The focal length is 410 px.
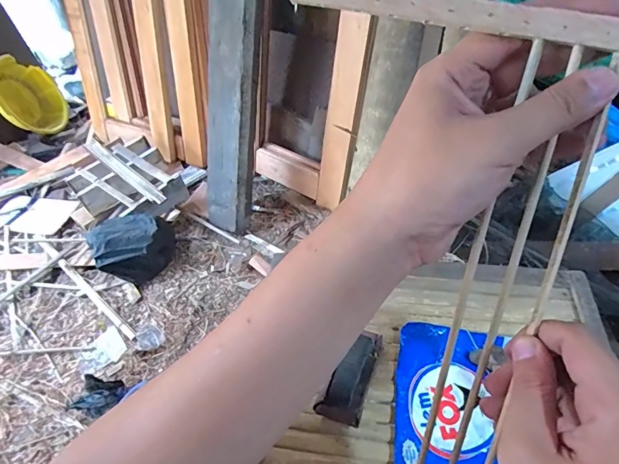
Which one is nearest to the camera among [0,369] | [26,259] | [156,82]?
[0,369]

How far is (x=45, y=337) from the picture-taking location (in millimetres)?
953

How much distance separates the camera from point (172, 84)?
1.324 m

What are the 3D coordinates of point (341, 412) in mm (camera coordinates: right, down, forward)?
(32, 181, 409)

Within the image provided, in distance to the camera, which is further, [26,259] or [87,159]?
[87,159]

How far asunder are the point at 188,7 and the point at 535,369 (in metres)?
1.223

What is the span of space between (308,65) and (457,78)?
116.1 cm

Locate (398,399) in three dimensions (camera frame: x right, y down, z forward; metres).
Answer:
(0.096, 0.181, 0.439)

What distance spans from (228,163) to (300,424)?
0.787 metres

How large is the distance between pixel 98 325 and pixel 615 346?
113.7 centimetres

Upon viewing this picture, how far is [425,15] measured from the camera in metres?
0.199

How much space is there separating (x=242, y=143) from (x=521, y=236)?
89.2 centimetres

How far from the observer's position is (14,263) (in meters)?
1.127

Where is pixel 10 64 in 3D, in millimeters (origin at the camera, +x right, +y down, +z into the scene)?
(-1133, -635, 1544)

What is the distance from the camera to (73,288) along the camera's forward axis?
106.1 centimetres

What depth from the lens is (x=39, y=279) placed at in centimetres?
106.9

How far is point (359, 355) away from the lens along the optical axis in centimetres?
43.5

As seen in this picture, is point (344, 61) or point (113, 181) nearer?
point (344, 61)

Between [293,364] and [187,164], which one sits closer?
[293,364]

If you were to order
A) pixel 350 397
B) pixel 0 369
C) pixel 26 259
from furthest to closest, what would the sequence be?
pixel 26 259, pixel 0 369, pixel 350 397

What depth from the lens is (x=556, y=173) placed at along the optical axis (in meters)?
0.960

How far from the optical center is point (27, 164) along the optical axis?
4.737 feet

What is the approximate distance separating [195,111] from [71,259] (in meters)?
0.600
